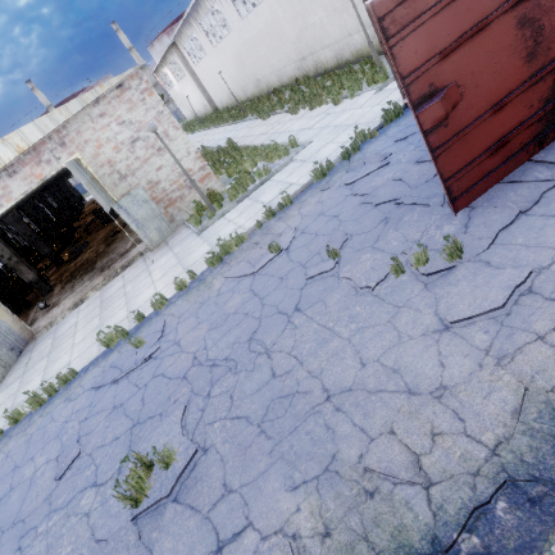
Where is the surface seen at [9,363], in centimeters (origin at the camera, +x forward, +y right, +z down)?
(1349, -900, 290)

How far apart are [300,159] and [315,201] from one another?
3923 millimetres

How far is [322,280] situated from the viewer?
23.2 feet

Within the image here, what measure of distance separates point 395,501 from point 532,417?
4.50 ft

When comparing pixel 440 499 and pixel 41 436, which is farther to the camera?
pixel 41 436

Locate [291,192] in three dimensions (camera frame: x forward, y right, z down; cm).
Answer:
(1152, 38, -233)

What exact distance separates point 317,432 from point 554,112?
18.9 feet

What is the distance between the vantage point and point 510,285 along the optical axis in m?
4.63

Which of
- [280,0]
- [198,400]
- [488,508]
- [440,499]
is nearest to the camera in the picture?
[488,508]

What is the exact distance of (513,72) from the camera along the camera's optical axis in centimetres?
580

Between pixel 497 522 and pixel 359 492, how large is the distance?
1177 mm

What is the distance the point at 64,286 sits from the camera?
756 inches

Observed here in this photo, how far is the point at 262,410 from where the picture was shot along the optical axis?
212 inches

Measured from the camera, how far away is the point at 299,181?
11918 millimetres

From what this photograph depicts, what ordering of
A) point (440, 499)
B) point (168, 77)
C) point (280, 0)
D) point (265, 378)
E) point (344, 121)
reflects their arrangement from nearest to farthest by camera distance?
1. point (440, 499)
2. point (265, 378)
3. point (344, 121)
4. point (280, 0)
5. point (168, 77)

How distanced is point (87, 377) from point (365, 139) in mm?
9362

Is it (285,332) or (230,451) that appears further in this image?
(285,332)

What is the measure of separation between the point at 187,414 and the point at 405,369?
343 centimetres

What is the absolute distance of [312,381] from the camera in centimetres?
529

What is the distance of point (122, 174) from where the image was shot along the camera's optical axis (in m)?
14.9

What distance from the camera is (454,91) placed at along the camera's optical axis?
5613 millimetres

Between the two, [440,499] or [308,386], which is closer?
[440,499]

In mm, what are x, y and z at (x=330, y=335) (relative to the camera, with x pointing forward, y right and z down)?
(5819, 744, 830)
